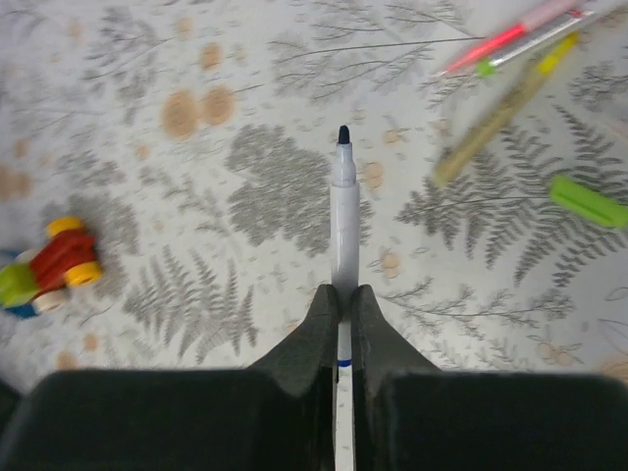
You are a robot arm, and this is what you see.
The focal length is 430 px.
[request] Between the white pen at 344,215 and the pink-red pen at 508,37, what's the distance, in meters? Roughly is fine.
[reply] About 0.17m
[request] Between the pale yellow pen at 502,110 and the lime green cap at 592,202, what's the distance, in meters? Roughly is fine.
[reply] About 0.07m
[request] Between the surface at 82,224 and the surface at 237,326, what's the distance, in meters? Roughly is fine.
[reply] About 0.20m
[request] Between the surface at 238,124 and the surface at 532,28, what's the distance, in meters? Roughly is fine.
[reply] About 0.21m
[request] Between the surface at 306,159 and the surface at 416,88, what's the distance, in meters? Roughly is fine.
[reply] About 0.09m
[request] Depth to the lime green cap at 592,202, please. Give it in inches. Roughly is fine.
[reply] About 8in
